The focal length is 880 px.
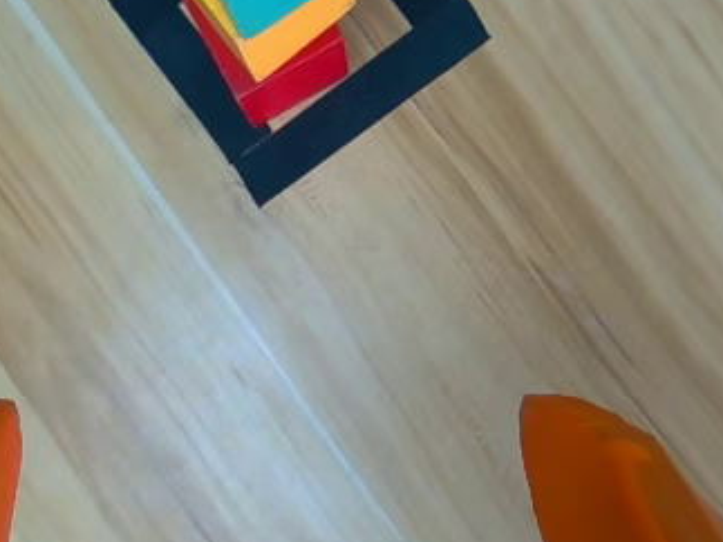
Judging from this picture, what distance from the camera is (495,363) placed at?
1.064 feet

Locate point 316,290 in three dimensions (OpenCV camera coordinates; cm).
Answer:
(-1.7, 0.7, 32.9)

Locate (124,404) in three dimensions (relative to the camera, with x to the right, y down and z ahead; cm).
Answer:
(-9.2, 5.1, 32.8)

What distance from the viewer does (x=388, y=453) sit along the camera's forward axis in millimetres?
323

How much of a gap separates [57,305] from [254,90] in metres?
0.11

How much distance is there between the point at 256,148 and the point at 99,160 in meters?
0.06

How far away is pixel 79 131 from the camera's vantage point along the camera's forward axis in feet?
1.10

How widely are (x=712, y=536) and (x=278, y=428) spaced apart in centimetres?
22.9

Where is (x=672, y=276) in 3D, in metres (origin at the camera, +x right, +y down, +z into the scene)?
(0.107, 0.003, 0.325)

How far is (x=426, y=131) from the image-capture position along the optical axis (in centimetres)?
33.2

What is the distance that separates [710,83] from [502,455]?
5.77 inches

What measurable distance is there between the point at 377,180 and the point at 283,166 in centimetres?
3.5

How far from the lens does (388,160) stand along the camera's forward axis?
1.087 ft

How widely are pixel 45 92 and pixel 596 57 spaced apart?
20.4cm

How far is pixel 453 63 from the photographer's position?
33.3cm

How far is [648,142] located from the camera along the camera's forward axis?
0.33m

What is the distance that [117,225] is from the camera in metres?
0.33

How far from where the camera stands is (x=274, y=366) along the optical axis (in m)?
0.33
